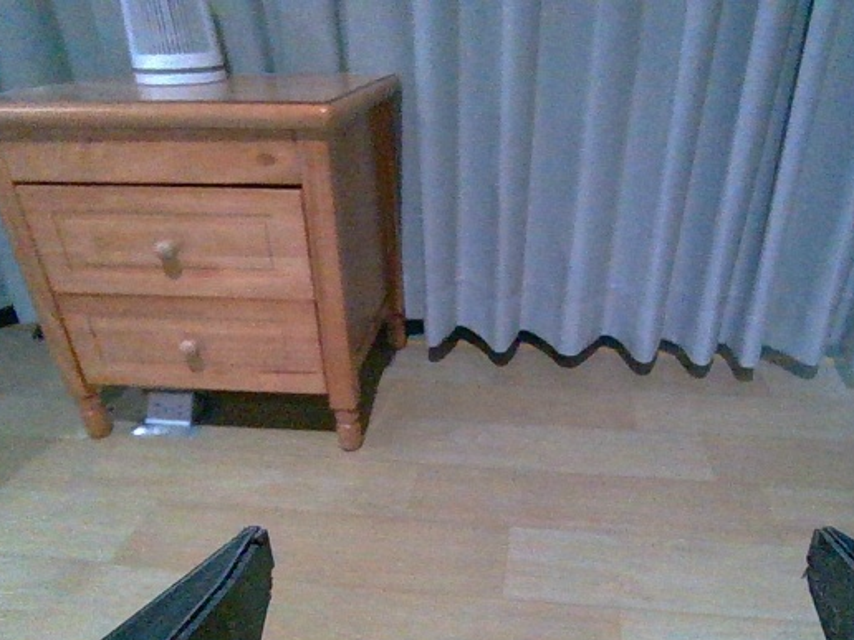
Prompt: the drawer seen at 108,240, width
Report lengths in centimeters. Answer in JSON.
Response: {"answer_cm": 14.3}

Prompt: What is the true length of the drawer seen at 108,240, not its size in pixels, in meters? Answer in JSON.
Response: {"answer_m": 0.364}

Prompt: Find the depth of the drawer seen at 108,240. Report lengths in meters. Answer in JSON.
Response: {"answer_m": 0.851}

